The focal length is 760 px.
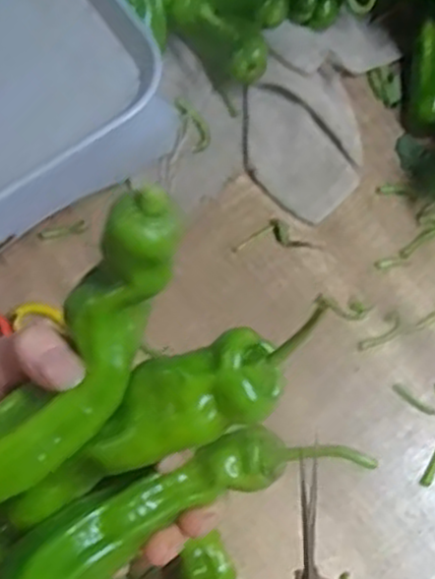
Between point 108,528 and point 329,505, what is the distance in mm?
258

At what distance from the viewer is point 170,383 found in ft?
0.967

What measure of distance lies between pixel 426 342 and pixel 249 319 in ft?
0.434

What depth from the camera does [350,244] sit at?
1.940 feet

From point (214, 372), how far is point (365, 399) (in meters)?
0.286

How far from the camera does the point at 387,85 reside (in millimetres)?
637

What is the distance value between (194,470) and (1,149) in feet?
0.929

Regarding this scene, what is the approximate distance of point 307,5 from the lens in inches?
24.49

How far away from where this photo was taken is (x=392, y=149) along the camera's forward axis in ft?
2.028

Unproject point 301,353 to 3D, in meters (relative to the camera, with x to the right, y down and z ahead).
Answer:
(0.063, 0.048, 0.565)

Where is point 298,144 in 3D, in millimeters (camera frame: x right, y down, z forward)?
(64, -109, 615)

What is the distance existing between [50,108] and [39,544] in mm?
315

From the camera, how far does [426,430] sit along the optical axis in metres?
0.534

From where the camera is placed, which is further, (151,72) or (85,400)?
(151,72)

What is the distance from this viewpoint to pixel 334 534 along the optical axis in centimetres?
51.9

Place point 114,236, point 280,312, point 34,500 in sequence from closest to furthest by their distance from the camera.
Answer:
point 114,236, point 34,500, point 280,312

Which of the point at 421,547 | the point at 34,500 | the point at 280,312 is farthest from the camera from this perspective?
the point at 280,312

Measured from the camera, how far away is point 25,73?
542 mm

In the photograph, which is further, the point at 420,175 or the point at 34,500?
the point at 420,175

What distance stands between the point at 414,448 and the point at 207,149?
278 millimetres

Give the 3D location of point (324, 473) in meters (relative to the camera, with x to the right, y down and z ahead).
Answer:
(0.077, 0.133, 0.536)

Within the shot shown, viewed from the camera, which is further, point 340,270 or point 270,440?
point 340,270

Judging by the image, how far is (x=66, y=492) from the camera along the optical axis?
32.0 centimetres
